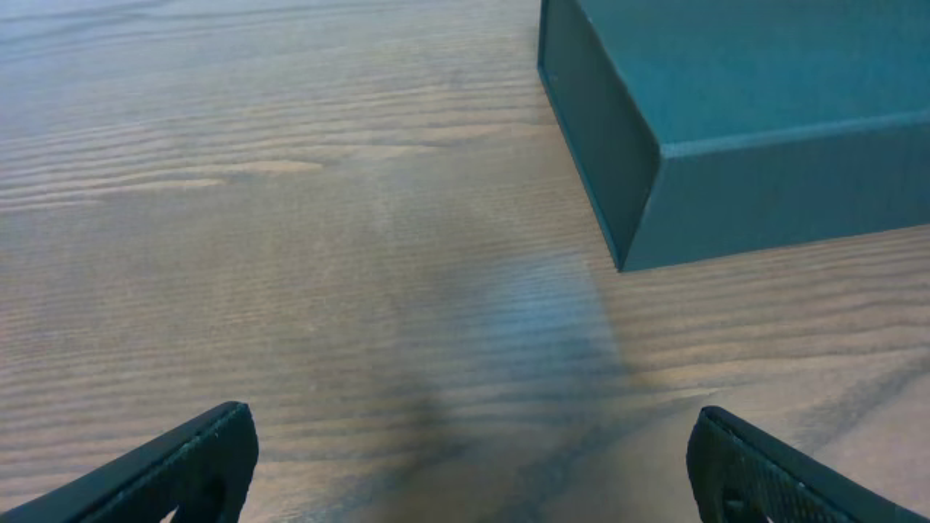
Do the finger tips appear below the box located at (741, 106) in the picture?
Yes
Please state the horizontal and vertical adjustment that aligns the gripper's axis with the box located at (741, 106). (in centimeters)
Right by 10.9 centimeters and up by 4.6 centimeters
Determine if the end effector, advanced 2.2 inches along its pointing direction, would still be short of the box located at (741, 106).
Yes
